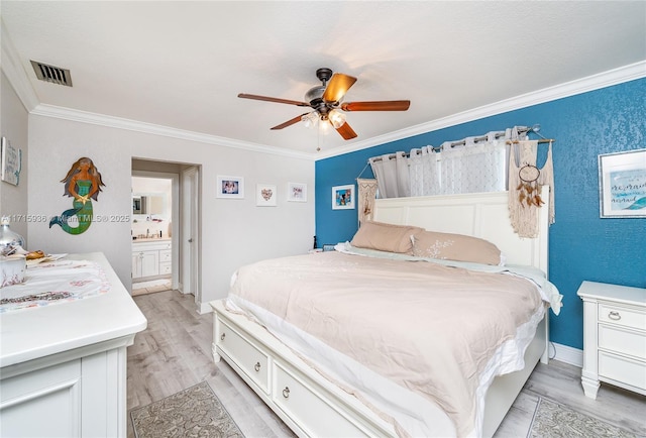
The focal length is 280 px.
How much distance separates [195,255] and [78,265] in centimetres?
258

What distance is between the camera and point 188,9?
4.99 ft

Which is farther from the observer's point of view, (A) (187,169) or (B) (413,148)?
(A) (187,169)

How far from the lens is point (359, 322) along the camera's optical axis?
132 cm

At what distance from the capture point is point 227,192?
4.07 metres

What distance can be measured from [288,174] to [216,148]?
1226mm

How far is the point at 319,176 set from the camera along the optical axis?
5039 millimetres

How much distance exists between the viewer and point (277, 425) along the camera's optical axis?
1.77m

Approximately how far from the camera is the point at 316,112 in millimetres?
2104

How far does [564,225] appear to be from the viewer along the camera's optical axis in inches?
96.8

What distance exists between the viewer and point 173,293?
15.7 feet

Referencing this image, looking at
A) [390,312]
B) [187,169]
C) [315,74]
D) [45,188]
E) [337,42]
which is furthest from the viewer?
[187,169]

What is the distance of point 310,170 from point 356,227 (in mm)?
1474

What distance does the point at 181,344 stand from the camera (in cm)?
288

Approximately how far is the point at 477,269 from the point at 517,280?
0.95 feet

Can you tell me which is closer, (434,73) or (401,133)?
(434,73)

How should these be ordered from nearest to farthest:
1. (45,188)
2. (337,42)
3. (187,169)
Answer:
1. (337,42)
2. (45,188)
3. (187,169)

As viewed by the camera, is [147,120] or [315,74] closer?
[315,74]

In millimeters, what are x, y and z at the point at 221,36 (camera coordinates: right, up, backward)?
(-635, 1140, -1749)

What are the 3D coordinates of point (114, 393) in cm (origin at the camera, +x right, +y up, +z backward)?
(-60, -50, -80)

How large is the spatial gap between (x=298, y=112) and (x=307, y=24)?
1.32 m

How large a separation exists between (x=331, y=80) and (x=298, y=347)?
5.31 ft

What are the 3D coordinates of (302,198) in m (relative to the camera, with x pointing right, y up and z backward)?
(-0.37, 0.37, -4.94)
